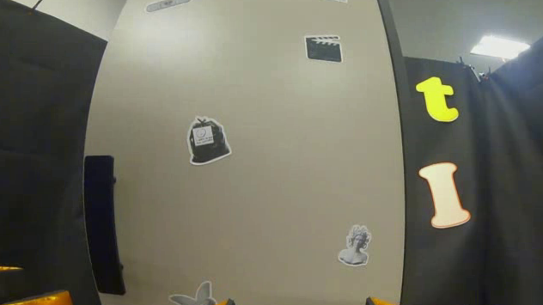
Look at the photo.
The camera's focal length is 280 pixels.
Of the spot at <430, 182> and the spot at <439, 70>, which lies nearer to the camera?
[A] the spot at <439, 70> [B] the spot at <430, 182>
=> B
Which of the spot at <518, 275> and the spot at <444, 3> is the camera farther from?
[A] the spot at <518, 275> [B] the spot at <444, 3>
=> B
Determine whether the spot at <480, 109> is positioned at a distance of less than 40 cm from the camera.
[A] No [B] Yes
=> A
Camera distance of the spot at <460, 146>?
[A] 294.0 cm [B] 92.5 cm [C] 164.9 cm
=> B
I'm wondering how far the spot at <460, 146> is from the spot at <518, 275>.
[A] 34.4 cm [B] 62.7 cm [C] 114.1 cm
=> B
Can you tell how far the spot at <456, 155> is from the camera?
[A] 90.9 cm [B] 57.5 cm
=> A
